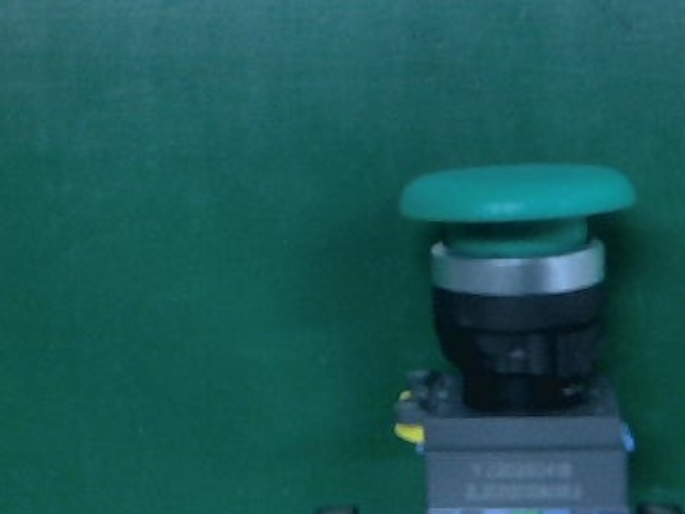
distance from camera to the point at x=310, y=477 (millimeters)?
The point at x=310, y=477 sits about 168 millimeters away.
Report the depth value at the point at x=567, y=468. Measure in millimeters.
It's roughly 132 millimeters from the lens.
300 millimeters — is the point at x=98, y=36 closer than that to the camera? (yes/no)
yes
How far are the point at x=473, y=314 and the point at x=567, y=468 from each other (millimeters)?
Straight line: 27 millimeters.
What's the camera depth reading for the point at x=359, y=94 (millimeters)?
About 159 millimeters.
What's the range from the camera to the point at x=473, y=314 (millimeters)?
136 millimeters, roughly.
